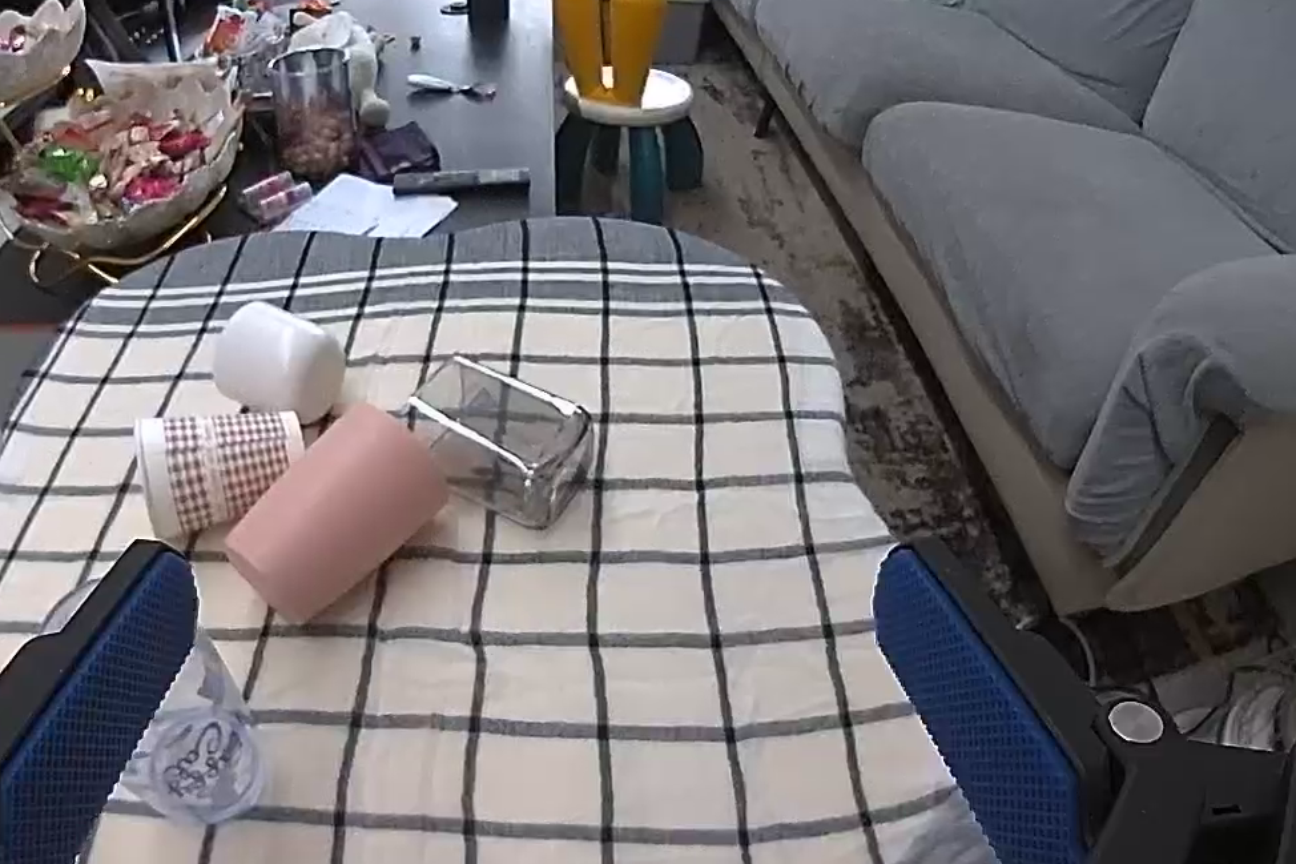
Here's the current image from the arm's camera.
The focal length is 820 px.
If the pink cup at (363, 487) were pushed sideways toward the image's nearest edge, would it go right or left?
left
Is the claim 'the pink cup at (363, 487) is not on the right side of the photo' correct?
yes
